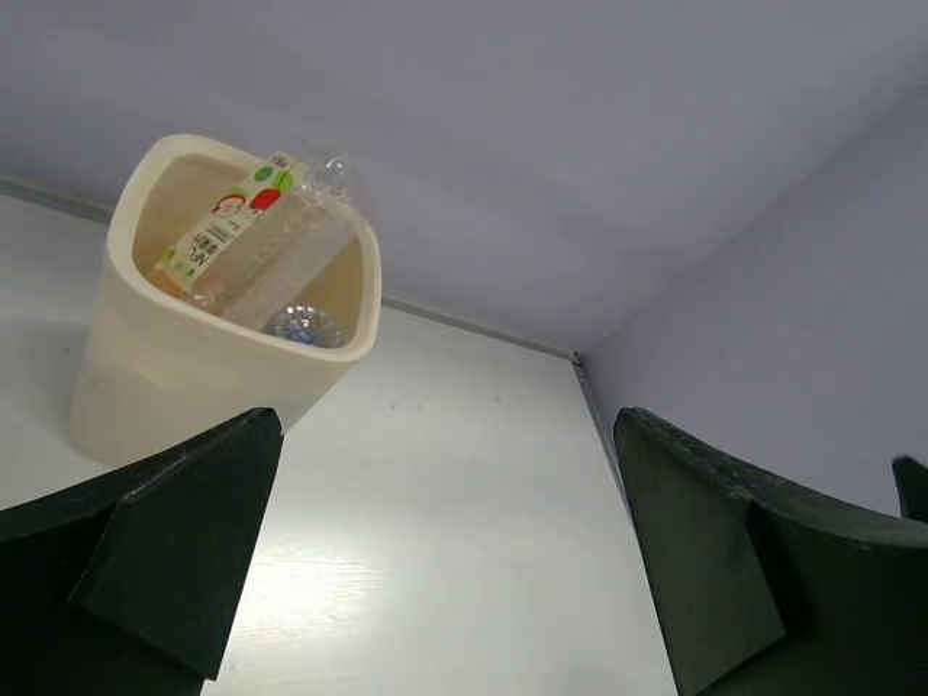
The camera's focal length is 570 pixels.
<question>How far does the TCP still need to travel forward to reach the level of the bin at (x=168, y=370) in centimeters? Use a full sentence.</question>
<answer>Along where the gripper points, the separation between its tips and the bin is 17.2 centimeters.</answer>
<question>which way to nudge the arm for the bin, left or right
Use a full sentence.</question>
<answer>With the gripper as reference, the bin sits to the left.</answer>
